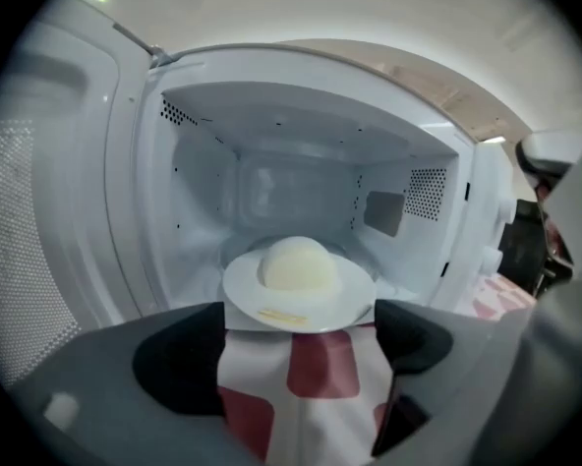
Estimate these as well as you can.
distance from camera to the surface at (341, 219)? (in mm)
375 mm
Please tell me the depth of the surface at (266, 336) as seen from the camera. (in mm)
148 mm
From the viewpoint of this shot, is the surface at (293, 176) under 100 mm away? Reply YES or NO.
NO
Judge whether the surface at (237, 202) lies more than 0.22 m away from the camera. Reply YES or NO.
YES
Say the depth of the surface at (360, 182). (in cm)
32.2 cm
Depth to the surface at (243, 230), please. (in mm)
328 mm
